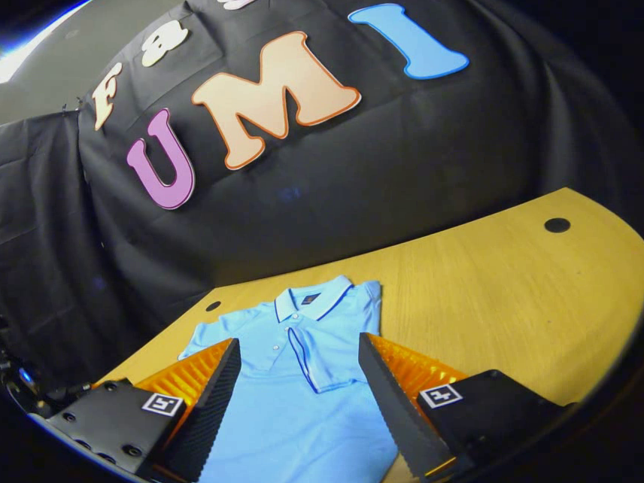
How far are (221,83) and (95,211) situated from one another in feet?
2.833

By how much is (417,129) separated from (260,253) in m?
0.527

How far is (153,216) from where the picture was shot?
2.152 ft

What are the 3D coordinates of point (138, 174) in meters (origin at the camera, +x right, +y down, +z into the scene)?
(-0.605, -0.256, 0.598)

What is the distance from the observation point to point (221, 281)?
722 mm

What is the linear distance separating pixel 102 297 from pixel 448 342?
1115mm

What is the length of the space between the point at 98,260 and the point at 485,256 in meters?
1.253

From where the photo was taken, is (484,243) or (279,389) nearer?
(279,389)

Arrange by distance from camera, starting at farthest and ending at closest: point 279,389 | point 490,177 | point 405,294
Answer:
point 490,177
point 405,294
point 279,389

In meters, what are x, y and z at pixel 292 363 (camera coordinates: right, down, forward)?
(-0.038, 0.199, 0.301)

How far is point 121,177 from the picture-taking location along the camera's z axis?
0.615 m

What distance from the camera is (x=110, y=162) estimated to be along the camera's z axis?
59.5cm

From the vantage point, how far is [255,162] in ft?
1.730

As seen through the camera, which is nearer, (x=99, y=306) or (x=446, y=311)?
(x=446, y=311)

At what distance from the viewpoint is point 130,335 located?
2.275 feet

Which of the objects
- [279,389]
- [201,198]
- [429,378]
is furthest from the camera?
[201,198]

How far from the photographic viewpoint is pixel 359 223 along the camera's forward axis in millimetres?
546

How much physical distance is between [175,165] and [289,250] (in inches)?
16.98

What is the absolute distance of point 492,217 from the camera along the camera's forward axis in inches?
17.65

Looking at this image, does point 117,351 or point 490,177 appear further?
point 117,351

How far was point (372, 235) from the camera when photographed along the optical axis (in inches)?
21.82

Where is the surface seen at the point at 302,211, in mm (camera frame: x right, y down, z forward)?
(-47, -80, 563)

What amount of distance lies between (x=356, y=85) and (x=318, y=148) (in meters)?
0.186
